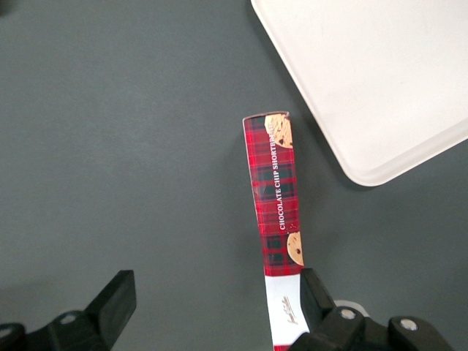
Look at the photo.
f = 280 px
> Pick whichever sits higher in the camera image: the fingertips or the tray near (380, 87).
the tray near (380, 87)
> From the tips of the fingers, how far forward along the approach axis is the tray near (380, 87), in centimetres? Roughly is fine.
17 centimetres
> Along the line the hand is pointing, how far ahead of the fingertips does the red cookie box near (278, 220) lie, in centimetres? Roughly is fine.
9 centimetres
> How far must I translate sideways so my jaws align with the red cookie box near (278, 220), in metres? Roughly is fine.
right by 0.05 metres
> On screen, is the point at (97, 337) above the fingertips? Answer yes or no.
no
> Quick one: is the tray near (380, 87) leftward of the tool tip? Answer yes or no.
no
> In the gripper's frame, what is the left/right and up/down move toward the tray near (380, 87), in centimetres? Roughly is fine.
right by 17 centimetres, up by 13 centimetres
